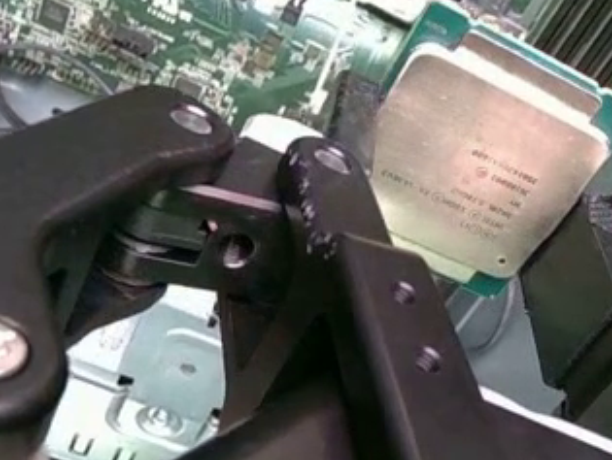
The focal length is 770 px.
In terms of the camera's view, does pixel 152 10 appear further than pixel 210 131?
Yes

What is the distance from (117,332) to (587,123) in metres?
0.243

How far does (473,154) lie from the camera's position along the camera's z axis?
0.458 feet

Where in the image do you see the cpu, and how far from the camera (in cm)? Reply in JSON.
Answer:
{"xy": [492, 165], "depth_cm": 14.1}

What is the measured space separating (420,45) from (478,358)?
24.0cm

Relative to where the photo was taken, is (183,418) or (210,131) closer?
(210,131)

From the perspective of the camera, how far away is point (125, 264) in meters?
0.103

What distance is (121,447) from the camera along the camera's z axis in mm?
349

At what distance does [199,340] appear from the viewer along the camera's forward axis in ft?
0.995

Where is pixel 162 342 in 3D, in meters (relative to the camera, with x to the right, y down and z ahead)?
(-0.054, 0.043, 0.307)

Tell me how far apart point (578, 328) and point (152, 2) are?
0.236m

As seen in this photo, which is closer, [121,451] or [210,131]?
[210,131]

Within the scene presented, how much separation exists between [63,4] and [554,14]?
0.636 feet

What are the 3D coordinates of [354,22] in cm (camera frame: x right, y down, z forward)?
(2.0, -8.3, 30.4)

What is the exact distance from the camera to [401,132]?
139mm

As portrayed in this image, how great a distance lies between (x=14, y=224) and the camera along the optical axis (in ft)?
0.257

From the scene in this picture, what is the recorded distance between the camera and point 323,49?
0.313 metres

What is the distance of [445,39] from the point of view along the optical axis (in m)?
0.134
